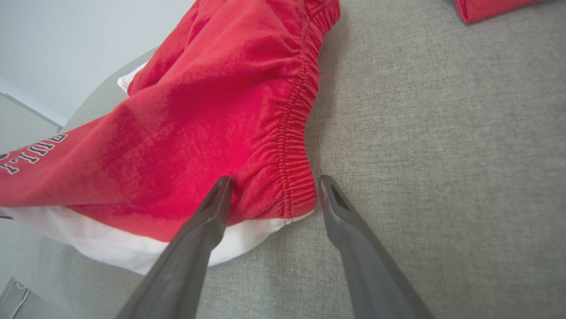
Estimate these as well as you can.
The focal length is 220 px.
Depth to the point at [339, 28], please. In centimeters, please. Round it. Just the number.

16

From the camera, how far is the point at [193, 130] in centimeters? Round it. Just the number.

13

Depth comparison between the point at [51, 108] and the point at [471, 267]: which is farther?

point at [51, 108]

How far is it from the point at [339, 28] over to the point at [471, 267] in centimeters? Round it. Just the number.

17

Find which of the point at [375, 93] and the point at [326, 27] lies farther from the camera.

point at [326, 27]

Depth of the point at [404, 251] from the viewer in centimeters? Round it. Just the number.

9

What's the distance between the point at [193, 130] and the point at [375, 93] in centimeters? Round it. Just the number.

11

